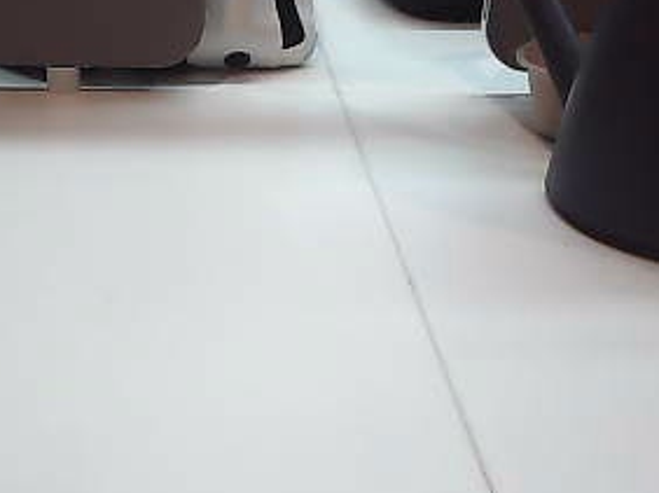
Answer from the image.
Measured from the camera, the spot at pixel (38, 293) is 19.2 inches away.
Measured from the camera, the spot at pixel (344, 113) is 29.6 inches away.
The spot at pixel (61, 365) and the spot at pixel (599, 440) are 8.5 inches apart.
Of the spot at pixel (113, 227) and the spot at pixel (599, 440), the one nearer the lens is the spot at pixel (599, 440).
